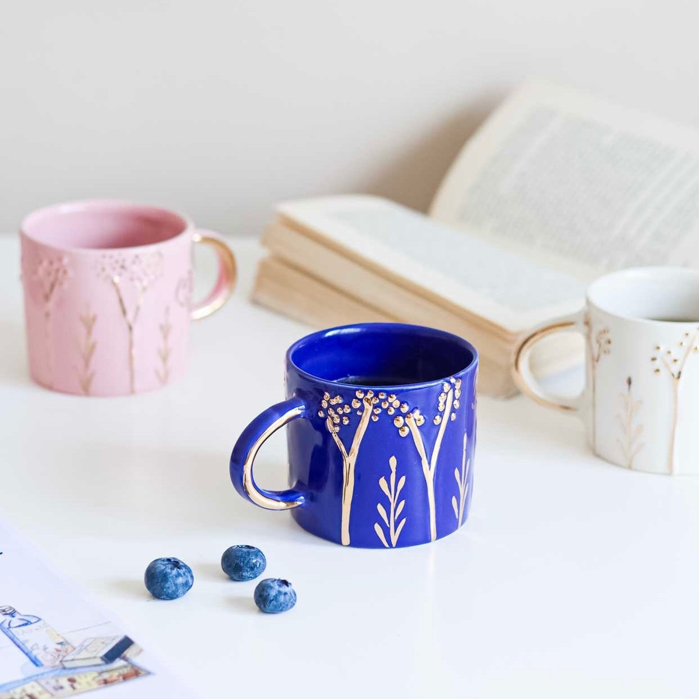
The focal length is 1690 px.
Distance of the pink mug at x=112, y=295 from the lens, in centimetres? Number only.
84.8
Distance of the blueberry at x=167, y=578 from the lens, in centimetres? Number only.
66.8
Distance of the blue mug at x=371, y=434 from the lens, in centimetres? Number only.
68.9
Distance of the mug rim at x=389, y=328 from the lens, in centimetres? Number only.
75.2
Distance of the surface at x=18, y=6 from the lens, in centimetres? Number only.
115.9
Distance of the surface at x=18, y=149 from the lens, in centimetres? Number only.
120.7
